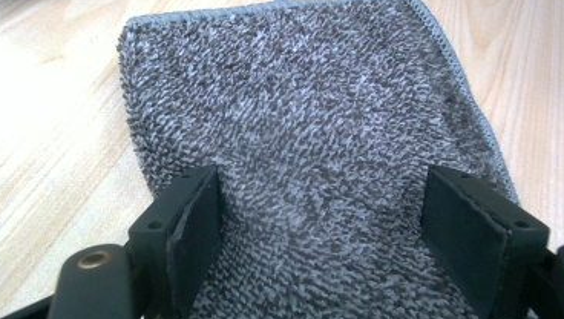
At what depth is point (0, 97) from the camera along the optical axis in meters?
0.128

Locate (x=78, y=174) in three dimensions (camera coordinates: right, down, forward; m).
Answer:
(-0.070, 0.005, 0.116)

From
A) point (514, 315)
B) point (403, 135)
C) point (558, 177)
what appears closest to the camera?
point (514, 315)

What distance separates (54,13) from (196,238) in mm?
140

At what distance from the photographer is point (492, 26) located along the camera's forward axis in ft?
0.574

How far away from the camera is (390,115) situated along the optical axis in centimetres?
11.6

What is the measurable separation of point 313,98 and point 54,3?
0.427 ft

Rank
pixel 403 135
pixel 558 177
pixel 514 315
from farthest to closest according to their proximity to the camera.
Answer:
pixel 558 177
pixel 403 135
pixel 514 315

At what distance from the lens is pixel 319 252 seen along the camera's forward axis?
0.294ft

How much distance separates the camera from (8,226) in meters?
0.106

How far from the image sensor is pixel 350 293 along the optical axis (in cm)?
8.4

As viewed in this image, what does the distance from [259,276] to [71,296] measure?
0.044 meters

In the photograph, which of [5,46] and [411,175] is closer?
[411,175]

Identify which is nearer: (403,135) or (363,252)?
(363,252)

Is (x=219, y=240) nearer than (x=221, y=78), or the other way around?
(x=219, y=240)

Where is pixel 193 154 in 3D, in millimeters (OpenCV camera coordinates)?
(-27, -2, 102)

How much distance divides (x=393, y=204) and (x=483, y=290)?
0.034 metres

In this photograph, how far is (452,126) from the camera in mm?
116

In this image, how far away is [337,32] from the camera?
0.464 ft

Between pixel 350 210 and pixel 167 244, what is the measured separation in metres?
0.053

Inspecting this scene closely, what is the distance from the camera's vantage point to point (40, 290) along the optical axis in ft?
0.321

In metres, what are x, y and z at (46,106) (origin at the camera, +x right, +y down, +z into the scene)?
(-0.089, -0.020, 0.128)
